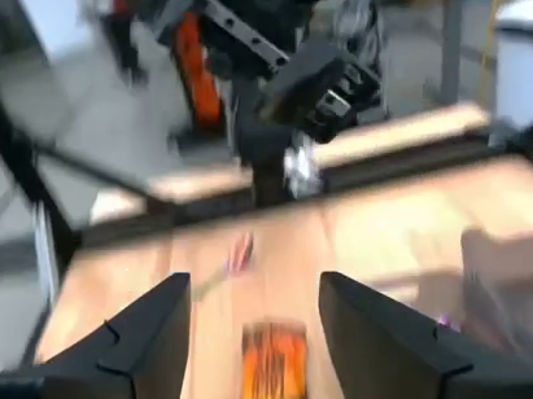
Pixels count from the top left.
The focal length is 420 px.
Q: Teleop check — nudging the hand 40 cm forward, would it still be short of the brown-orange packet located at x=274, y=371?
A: no
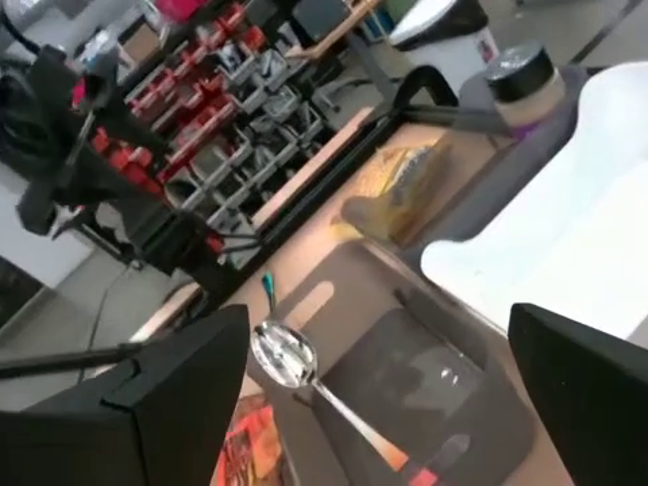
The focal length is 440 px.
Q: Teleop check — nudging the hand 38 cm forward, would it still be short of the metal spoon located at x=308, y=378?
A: no
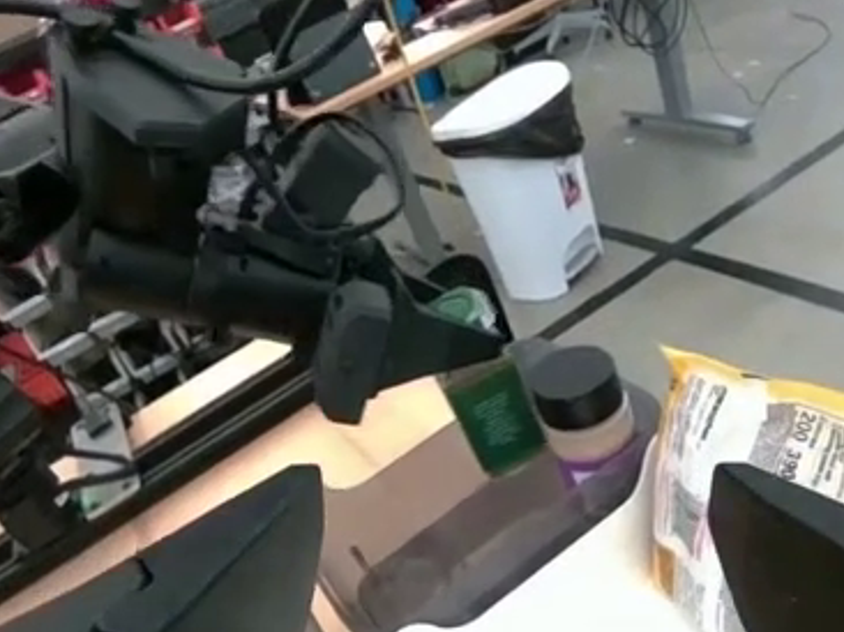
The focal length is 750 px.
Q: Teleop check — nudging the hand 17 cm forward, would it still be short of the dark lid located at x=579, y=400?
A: yes
